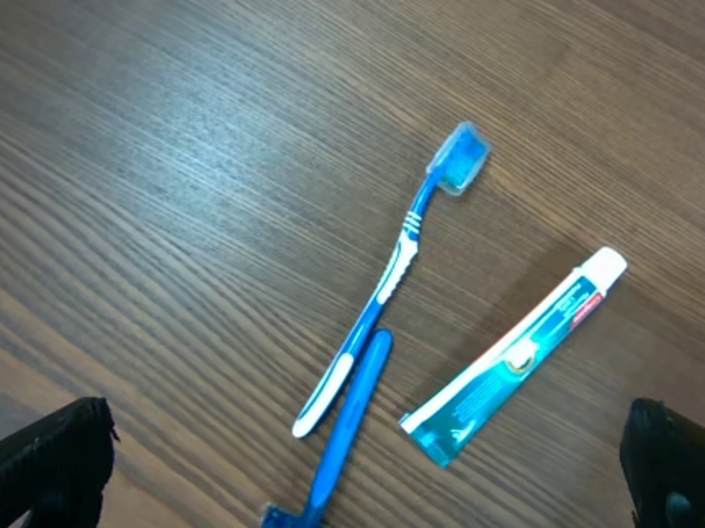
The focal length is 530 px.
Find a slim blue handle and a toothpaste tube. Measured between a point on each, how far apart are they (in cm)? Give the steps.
Slim blue handle: pixel (342, 438), depth ≈ 26.1 cm
Toothpaste tube: pixel (455, 414), depth ≈ 27.1 cm
Offset in the image plane ≈ 5.8 cm
Depth offset = 27.1 - 26.1 = 1.0 cm
Straight-line distance = sqrt(offset in the image plane^2 + depth offset^2) = sqrt(5.8^2 + 1.0^2) = 5.9 cm
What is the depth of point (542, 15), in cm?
31.3
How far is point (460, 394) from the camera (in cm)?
27.0
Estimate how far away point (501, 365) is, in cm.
27.0
